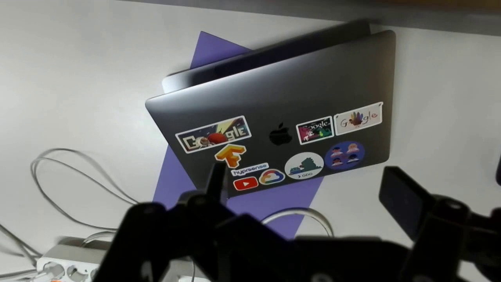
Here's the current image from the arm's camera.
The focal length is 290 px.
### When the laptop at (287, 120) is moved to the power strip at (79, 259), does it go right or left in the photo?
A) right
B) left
B

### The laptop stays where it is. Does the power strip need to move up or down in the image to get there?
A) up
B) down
A

